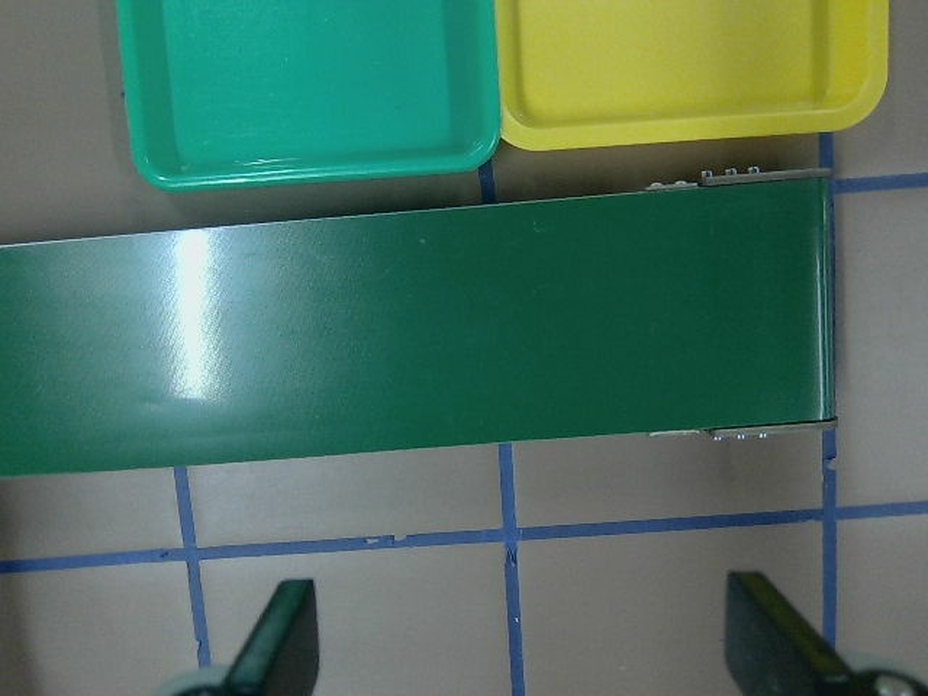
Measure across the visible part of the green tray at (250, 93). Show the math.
True span ~ 25.0 cm
Opposite edges: (126, 94), (498, 94)
Apparent span = 498 - 126 = 372 px
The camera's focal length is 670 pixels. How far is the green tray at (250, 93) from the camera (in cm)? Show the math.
Distance from the camera = focal length * true span / apparent span = 670 * 25.0 / 372 = 45.0 cm
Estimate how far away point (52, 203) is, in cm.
48.6
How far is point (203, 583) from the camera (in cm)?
52.4
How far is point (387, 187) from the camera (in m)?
0.48
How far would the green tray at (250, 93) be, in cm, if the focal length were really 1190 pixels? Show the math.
Distance from the camera = focal length * true span / apparent span = 1190 * 25.0 / 372 = 80.0 cm
